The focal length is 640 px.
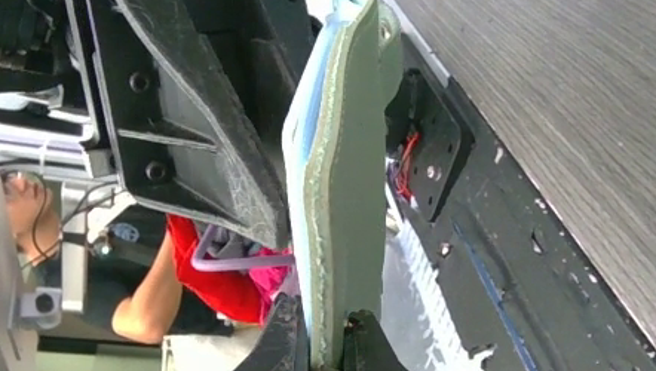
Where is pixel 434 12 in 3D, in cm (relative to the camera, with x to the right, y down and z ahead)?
(8.2, -13.2, 50.4)

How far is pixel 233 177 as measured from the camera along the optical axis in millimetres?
188

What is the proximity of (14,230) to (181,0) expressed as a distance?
0.74 m

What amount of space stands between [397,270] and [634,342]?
0.857 feet

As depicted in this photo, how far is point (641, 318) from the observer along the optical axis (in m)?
0.23

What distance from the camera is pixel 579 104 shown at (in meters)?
0.30

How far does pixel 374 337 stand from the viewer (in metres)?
0.12

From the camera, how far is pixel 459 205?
15.87 inches

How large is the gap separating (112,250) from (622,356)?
1402mm

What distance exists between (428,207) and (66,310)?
0.70 meters

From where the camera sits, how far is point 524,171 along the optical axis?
13.19 inches

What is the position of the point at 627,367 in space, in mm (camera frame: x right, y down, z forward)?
(115, 70, 238)

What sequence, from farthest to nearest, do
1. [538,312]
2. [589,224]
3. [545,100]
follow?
[545,100]
[538,312]
[589,224]

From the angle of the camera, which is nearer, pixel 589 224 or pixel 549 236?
pixel 589 224

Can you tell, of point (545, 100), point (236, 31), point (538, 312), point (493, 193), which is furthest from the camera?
point (493, 193)

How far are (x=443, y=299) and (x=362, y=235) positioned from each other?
0.964 ft

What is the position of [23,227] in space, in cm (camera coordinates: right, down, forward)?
(-39.1, 5.6, 83.1)

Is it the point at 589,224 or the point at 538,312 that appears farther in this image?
the point at 538,312

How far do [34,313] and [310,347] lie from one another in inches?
34.23

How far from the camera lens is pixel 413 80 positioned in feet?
1.55

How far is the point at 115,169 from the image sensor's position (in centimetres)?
22.7

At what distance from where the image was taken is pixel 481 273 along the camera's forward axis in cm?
36.1

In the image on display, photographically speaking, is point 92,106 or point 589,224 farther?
point 589,224
